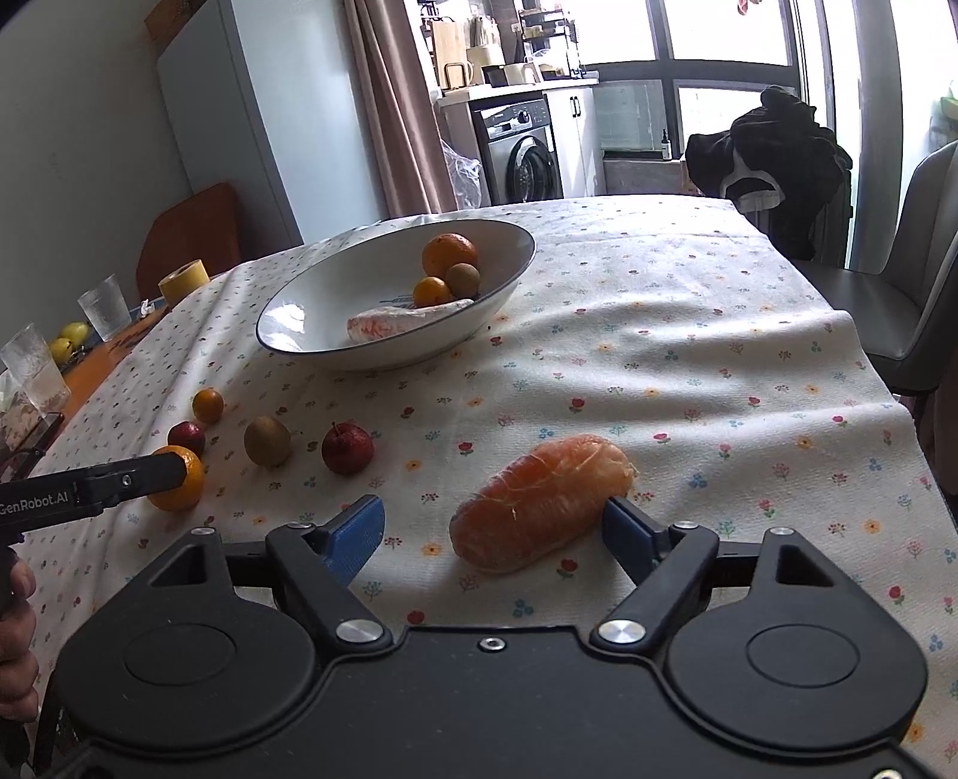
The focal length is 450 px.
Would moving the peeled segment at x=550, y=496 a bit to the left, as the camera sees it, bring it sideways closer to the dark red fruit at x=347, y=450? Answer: Yes
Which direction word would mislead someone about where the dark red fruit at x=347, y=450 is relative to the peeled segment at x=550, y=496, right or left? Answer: Right
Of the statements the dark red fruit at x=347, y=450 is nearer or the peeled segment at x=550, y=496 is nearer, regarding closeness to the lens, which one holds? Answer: The peeled segment is nearer
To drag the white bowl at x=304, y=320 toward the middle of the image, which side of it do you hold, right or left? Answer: Right
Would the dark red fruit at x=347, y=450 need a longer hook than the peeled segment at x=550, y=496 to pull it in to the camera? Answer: Yes
